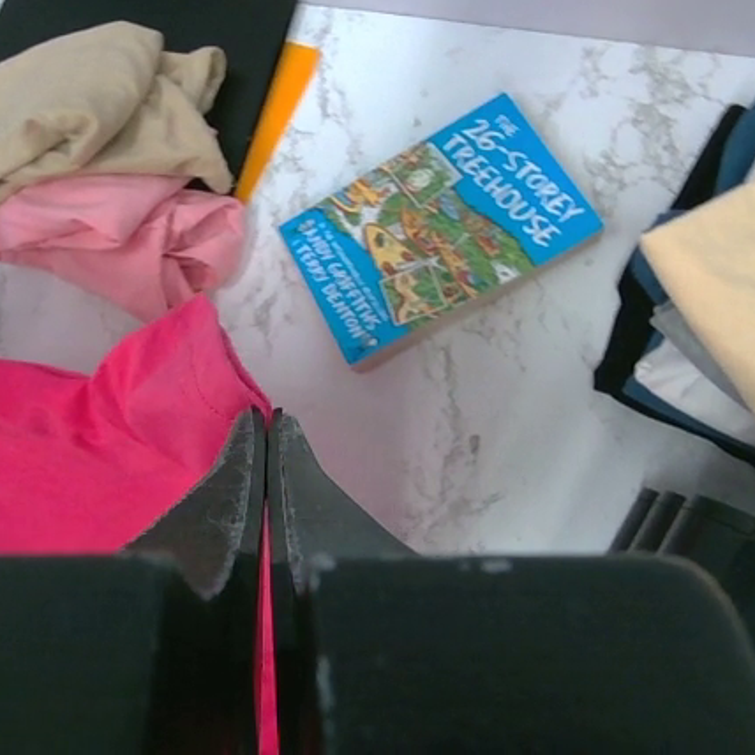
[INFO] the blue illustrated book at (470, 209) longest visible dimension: 19.4 centimeters
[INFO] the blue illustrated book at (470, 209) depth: 49.7 centimeters
